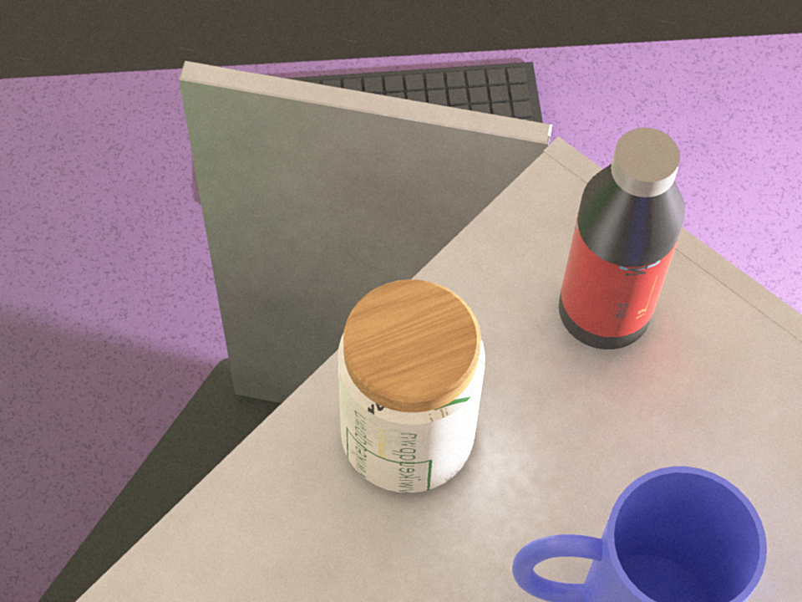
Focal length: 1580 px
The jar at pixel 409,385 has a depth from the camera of 71 centimetres.
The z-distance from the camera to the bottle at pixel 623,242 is 75 centimetres.
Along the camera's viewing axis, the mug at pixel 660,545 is 77 centimetres out.
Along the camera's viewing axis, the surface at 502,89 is 144 centimetres out.
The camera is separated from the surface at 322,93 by 92 centimetres.
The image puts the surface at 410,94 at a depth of 144 centimetres.
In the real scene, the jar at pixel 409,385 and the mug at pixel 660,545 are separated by 16 centimetres, point to point.
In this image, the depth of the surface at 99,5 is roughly 238 centimetres.
